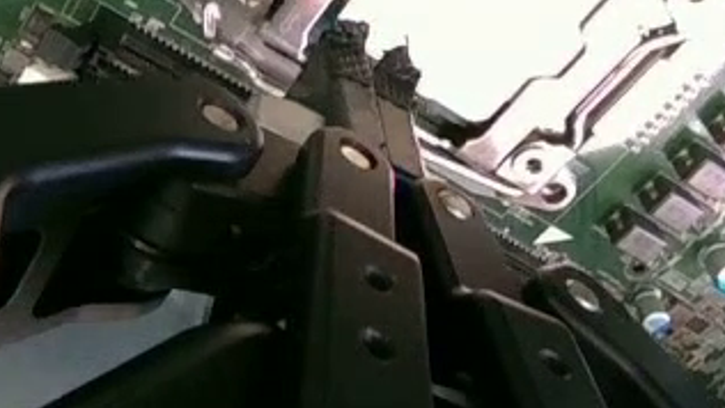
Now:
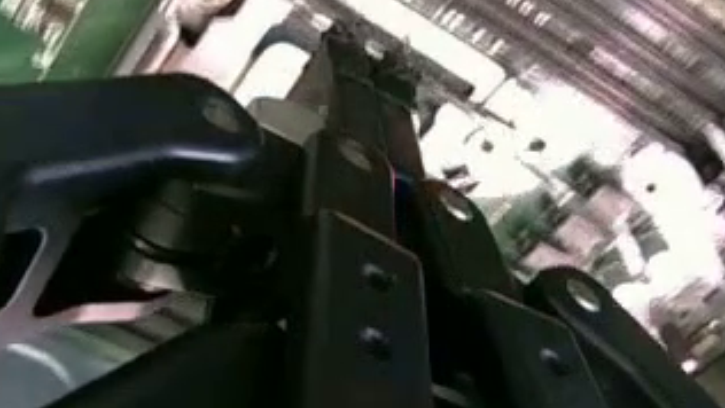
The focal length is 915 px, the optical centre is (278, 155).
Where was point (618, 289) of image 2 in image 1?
out of view
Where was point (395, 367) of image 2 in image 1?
on the gripper
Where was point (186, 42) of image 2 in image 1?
out of view
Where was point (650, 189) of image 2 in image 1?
out of view
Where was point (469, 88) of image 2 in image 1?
out of view
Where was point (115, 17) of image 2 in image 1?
out of view
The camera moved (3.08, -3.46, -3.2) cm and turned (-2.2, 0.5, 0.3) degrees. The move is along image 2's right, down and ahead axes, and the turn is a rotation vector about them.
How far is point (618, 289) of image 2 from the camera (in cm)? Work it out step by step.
Same point in image 1: out of view, so can't triangulate
Depth ≈ 22.1 cm
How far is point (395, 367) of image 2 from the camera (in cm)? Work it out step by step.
Same point in image 1: it moves with the camera, so can't triangulate
Depth ≈ 8.0 cm
